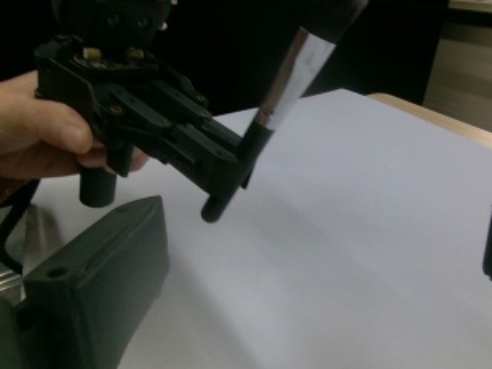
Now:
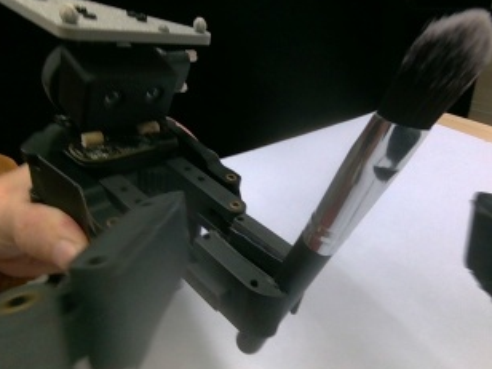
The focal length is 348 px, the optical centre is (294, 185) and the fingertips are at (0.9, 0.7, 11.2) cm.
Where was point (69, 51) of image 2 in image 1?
out of view
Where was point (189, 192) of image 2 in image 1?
[168, 103]
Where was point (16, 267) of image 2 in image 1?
[5, 167]
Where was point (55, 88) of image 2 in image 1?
[63, 10]
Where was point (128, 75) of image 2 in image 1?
[127, 3]
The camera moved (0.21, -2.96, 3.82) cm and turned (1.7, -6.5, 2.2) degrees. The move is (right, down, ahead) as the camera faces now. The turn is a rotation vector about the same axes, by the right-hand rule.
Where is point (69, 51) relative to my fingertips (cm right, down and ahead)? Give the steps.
Same point in image 1: out of view, so can't triangulate
Depth by eye ~ 13.4 cm
Right of the camera = (x - centre x) * depth / focal length = (69 - 294) * 13.4 / 348 = -8.7 cm
Down from the camera = (y - centre y) * depth / focal length = (51 - 185) * 13.4 / 348 = -5.2 cm
From the fingertips = (right, down, depth) - fingertips = (-8.7, -5.2, 13.4) - (0.9, 0.7, 11.2) = (-9.6, -5.9, 2.2) cm
Between the fingers? no
